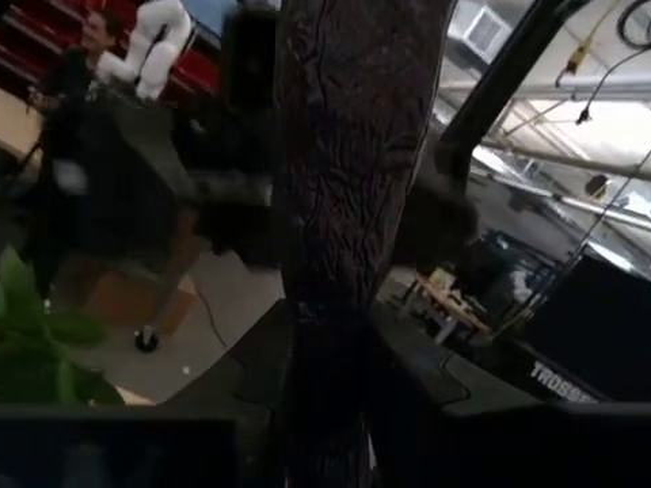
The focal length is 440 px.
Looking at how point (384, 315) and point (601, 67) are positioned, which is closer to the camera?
point (384, 315)

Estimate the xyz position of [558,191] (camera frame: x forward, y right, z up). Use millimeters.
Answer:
(4562, 2306, 519)

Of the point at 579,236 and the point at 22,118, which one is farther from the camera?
the point at 579,236

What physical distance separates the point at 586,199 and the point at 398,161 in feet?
16.47

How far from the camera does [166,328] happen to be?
2.46 m

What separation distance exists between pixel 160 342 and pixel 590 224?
412.9cm

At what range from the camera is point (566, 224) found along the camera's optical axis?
463.3cm

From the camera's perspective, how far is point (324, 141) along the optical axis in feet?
0.27

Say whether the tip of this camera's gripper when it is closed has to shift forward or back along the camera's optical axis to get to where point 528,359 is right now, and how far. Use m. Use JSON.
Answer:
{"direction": "forward", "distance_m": 0.593}

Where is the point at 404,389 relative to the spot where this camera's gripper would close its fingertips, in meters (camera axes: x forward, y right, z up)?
(-0.037, 0.012, -0.004)

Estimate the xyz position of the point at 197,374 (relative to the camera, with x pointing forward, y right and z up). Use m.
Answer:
(2.441, -0.732, -0.746)

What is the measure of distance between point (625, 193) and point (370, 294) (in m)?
4.95

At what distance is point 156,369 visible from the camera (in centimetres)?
224.5

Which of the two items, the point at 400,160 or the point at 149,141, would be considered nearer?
the point at 400,160

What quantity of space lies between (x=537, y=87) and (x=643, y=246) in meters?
1.92

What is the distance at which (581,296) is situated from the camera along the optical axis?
235.5cm

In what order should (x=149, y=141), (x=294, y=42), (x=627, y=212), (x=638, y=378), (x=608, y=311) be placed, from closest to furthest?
(x=294, y=42) → (x=149, y=141) → (x=638, y=378) → (x=608, y=311) → (x=627, y=212)

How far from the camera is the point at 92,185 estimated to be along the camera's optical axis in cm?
16.1

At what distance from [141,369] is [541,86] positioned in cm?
359.5

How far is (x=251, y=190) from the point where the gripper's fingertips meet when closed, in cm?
9.5

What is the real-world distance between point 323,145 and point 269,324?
36 mm

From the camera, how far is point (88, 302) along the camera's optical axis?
2.20 meters

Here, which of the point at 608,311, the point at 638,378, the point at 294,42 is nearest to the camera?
the point at 294,42

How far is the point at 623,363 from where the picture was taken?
77.85 inches

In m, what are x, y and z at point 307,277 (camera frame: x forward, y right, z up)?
(0.087, -0.004, -0.007)

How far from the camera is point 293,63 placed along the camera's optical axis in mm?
78

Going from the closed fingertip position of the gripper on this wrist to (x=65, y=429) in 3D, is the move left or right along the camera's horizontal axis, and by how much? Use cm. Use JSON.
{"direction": "left", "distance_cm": 2.1}
